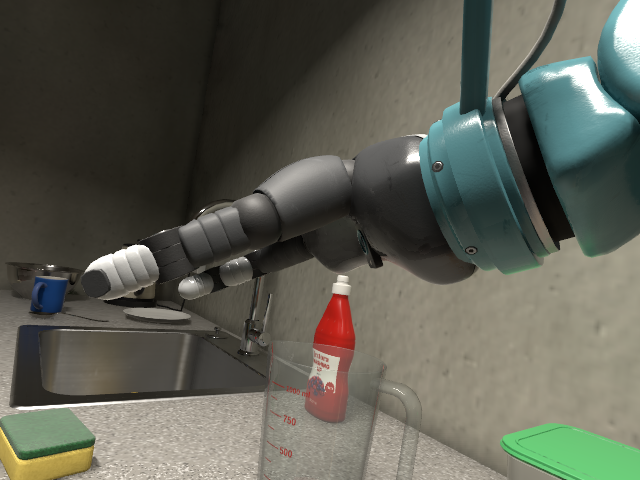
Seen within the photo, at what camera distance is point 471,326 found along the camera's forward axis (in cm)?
60.7

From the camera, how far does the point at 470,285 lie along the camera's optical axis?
0.62m

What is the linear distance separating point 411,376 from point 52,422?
1.639 ft

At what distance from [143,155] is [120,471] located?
1516 millimetres

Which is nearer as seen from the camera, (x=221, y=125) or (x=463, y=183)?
(x=463, y=183)

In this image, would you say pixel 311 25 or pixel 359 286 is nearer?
pixel 359 286

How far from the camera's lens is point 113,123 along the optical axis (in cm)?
164.2

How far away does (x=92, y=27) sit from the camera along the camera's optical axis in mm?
1591

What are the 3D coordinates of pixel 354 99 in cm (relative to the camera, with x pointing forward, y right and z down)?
(93.2, 7.8, -31.8)

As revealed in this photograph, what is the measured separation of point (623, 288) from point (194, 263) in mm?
499

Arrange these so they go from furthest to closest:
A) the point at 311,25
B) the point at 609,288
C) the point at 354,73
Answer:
the point at 311,25 > the point at 354,73 > the point at 609,288

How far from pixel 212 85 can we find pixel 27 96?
26.80 inches

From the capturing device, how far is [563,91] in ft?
0.38

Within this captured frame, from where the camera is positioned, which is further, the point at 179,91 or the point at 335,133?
the point at 179,91

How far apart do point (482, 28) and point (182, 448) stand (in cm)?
51.7

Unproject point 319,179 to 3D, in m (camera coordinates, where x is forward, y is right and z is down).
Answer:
(0.165, 0.000, -0.024)

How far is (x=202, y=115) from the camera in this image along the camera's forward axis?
6.052 ft

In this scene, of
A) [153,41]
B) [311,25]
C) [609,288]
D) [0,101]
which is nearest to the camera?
[609,288]

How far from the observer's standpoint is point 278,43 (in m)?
1.31

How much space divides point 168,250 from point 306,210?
5.3 centimetres

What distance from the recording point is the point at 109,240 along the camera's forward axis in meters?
1.65

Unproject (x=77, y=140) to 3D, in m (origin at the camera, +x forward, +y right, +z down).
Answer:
(1.572, -0.926, -0.380)

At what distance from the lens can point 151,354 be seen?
1085 mm
